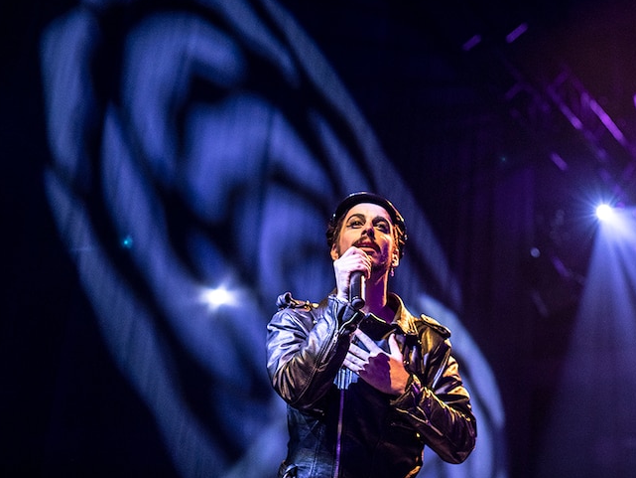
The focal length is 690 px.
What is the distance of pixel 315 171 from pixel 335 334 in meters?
3.17

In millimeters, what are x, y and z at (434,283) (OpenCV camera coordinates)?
(905, 348, 5372)

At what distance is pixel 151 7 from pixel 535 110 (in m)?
3.37

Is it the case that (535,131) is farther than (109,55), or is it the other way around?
(535,131)

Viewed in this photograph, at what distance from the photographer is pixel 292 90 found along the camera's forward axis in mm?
4895

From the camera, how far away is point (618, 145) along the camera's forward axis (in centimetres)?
639

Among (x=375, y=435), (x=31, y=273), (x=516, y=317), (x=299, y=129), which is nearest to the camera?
(x=375, y=435)

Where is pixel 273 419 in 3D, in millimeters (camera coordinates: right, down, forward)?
(-269, 1097, 4267)

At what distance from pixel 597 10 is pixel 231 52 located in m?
3.37

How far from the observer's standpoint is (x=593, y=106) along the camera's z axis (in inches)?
246

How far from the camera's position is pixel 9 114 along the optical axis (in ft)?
13.3

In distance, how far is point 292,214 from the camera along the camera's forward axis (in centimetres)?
466

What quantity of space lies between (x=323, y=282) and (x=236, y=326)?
0.71m

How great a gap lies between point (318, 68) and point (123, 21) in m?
1.37

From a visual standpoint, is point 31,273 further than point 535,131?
No

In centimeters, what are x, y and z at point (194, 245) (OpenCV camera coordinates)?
(-75, 4, 431)

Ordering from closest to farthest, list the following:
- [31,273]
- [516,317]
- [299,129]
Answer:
[31,273] < [299,129] < [516,317]

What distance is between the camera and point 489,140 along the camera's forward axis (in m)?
5.97

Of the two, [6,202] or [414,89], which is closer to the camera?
[6,202]

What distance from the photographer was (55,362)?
3.86 meters

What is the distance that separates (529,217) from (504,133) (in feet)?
2.56

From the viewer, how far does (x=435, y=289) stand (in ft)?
17.6

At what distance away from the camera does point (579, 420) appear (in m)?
5.76
